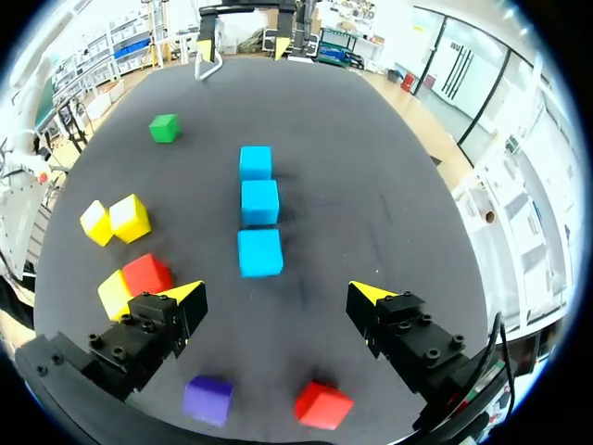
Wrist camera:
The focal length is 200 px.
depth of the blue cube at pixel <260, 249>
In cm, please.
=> It's about 13.6 cm away.
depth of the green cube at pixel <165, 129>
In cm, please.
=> It's about 20.4 cm away.
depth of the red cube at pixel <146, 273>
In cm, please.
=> It's about 11.3 cm away.
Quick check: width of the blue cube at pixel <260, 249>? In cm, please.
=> Just about 3.0 cm.
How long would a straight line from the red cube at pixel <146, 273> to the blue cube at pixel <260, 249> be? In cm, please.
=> About 8.9 cm apart.
